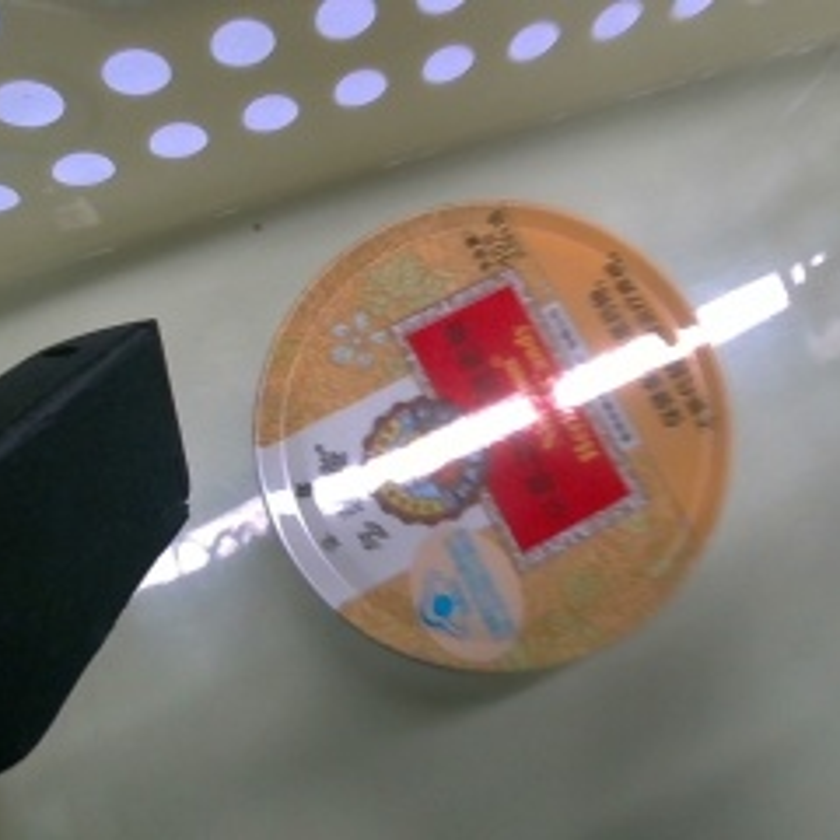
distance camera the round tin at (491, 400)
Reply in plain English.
Measured from the camera, the round tin at (491, 400) is 11.1 centimetres away.

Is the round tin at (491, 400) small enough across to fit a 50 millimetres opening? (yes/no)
No.

